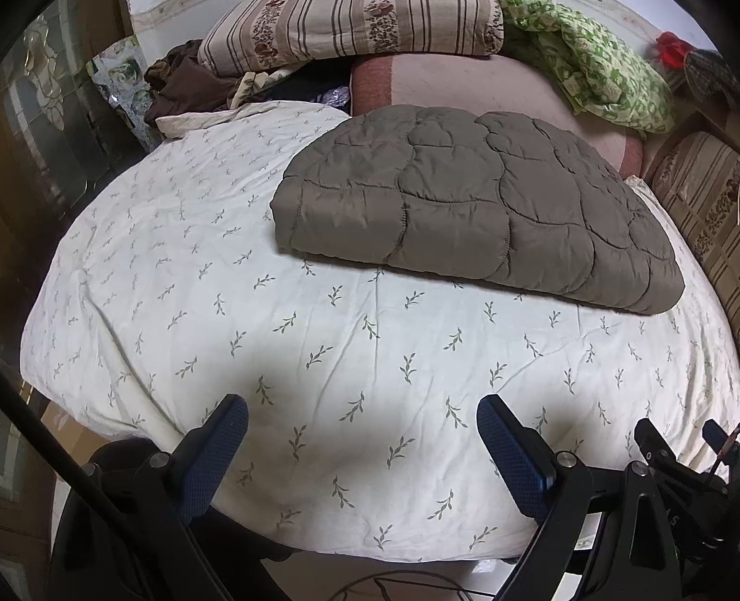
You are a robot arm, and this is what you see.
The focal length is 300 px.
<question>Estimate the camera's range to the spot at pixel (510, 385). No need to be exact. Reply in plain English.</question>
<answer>The camera is 0.22 meters from the spot at pixel (510, 385).</answer>
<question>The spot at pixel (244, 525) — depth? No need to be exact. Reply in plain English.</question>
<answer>Depth: 0.17 meters.</answer>
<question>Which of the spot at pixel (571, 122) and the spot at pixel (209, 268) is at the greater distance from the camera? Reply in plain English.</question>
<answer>The spot at pixel (571, 122) is deeper.</answer>
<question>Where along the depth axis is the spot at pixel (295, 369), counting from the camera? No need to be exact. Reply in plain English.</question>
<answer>0.24 meters, roughly.</answer>
